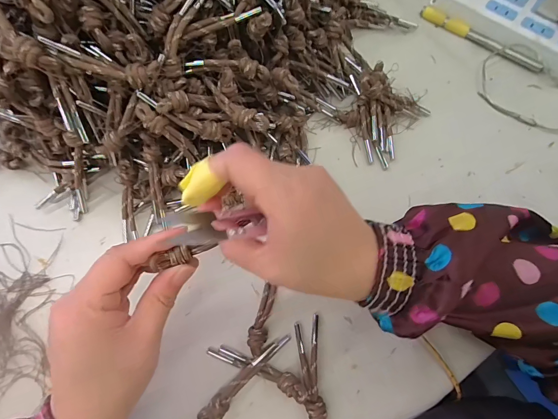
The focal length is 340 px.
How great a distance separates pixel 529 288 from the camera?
20.8 cm

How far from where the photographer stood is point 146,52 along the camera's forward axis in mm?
275

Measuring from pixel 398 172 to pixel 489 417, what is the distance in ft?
0.71

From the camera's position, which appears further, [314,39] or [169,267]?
[314,39]

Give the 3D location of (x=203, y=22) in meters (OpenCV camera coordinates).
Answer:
(-0.062, -0.156, 0.287)

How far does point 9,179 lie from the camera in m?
0.35

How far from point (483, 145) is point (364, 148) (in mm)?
123

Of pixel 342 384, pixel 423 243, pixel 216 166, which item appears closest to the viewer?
pixel 216 166

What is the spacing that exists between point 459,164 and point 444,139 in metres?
0.03

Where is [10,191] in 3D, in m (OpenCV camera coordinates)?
(-0.264, -0.018, 0.342)

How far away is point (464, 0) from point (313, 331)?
0.40 metres

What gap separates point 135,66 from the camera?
0.835 ft

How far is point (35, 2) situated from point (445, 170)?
0.35 m

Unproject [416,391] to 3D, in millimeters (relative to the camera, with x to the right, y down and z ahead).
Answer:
(112, 147, 265)

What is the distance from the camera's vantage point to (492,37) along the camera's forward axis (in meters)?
0.37

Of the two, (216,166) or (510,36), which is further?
(510,36)

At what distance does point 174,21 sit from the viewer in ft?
0.89

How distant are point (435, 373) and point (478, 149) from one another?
0.723ft

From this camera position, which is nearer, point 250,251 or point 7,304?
point 250,251

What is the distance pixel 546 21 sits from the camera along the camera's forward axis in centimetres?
36.2

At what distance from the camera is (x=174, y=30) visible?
27.3 cm

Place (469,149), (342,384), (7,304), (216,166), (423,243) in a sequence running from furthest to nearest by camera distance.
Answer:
(469,149)
(7,304)
(342,384)
(423,243)
(216,166)

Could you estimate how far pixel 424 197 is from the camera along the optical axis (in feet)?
1.07
